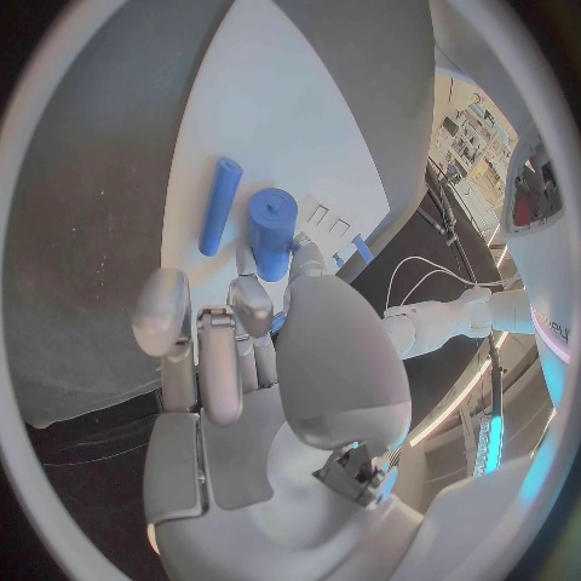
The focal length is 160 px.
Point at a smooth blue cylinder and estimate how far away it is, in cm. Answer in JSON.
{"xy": [226, 176], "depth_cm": 7.0}
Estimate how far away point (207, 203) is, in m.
0.082
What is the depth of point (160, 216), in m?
0.078
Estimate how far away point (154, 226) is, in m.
0.080
